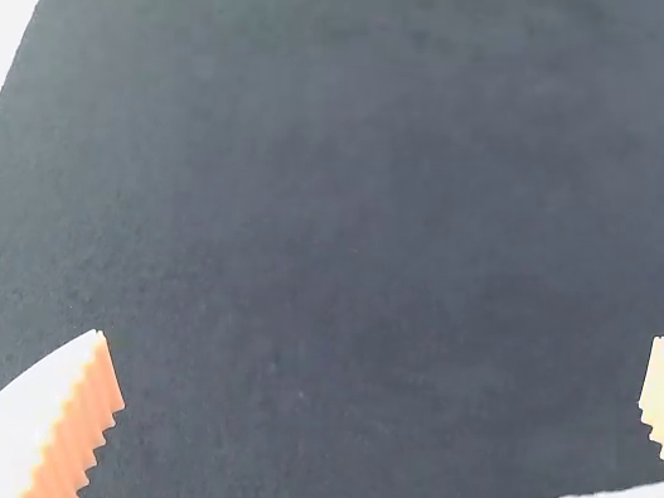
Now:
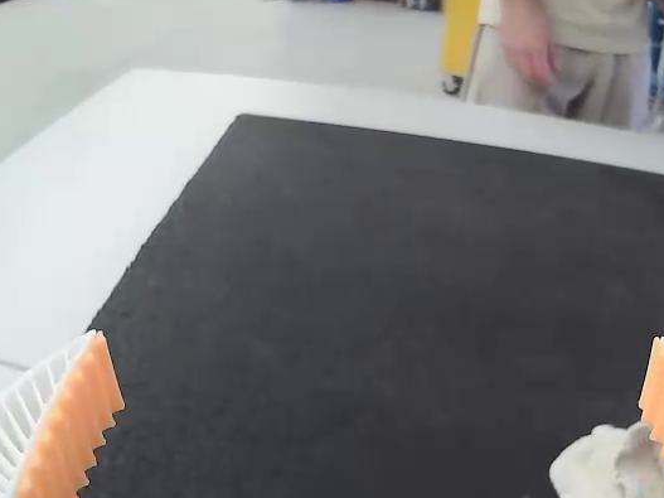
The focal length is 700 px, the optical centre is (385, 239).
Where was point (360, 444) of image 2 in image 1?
out of view
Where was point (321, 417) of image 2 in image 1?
out of view
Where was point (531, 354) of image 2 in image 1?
[449, 378]
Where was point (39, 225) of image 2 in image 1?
out of view
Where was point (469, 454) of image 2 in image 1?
out of view
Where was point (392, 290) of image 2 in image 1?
[247, 295]
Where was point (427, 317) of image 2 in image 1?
[300, 337]
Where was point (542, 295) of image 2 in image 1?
[451, 252]
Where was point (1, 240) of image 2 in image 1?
out of view
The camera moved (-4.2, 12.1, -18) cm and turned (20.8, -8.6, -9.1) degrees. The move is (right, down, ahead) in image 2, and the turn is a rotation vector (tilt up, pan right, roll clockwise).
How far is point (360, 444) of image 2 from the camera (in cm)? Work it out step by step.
Same point in image 1: out of view, so can't triangulate
Depth by eye ≈ 38.2 cm
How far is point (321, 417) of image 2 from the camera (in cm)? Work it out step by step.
Same point in image 1: out of view, so can't triangulate
Depth by eye ≈ 39.8 cm
